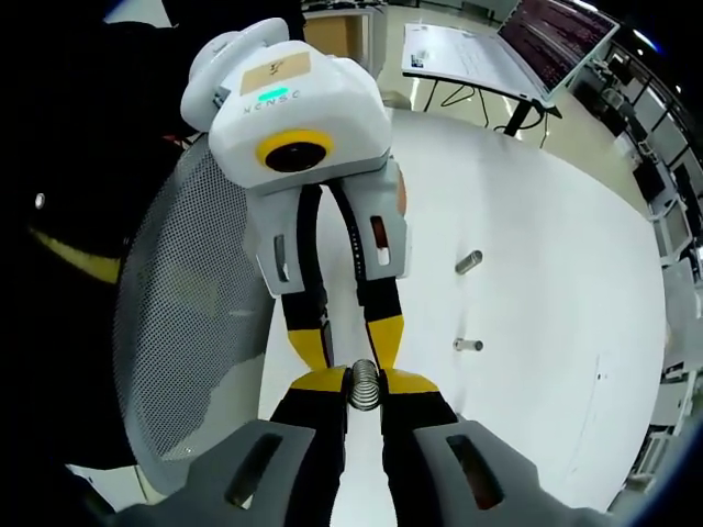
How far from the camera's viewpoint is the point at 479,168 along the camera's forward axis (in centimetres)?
34.2

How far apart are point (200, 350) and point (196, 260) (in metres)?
0.105

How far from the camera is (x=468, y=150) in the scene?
1.163ft

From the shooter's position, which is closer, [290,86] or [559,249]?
[290,86]

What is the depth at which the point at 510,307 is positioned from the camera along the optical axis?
0.274 m

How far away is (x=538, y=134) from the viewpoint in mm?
1435

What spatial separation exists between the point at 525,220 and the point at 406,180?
8.37 inches

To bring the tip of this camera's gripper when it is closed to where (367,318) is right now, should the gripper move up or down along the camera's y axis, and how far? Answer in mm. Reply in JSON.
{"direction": "up", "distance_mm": 33}

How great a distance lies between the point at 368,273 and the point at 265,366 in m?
0.226

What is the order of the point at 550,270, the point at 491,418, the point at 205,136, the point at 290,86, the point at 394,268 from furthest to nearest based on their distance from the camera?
1. the point at 550,270
2. the point at 491,418
3. the point at 205,136
4. the point at 394,268
5. the point at 290,86

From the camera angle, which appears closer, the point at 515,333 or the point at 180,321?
the point at 180,321

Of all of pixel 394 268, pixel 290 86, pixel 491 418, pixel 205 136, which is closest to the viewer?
pixel 290 86

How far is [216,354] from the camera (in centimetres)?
23.3

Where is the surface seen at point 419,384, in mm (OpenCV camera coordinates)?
(25, 50, 88)

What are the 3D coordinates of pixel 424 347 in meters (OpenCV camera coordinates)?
(0.078, 0.097, 0.266)

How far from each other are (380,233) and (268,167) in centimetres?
6.8

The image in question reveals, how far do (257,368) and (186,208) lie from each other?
232mm

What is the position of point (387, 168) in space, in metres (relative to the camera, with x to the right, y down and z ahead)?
(0.014, -0.053, 0.115)

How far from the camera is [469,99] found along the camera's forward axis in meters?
1.512

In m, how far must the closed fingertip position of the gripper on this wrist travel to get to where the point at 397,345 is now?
0.024

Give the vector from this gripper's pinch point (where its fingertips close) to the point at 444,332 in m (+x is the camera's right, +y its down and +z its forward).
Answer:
(0.100, 0.018, 0.144)

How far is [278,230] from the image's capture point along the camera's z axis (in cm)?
12.2

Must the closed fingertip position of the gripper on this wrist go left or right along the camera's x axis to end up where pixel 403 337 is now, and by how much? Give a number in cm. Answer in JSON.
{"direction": "right", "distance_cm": 4.8}

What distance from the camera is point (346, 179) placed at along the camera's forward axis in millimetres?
116

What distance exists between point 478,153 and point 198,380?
0.557m

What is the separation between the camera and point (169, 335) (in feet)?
0.583

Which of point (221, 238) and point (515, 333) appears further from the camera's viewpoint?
point (515, 333)
